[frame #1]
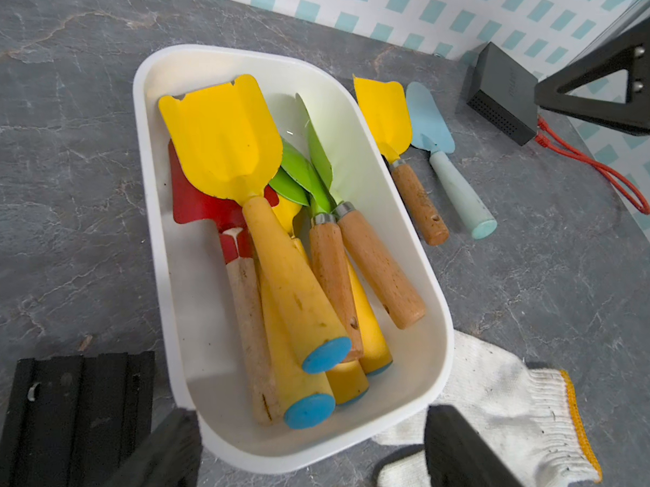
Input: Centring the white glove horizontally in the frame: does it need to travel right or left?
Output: left
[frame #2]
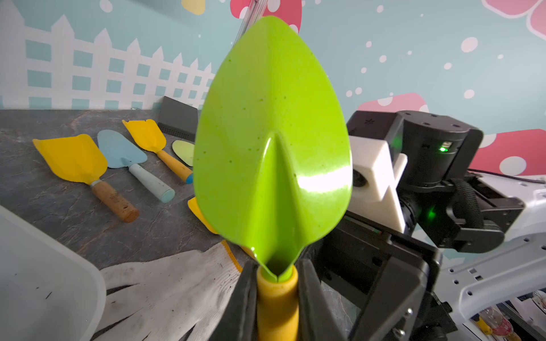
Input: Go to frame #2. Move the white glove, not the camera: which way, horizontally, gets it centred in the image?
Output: right
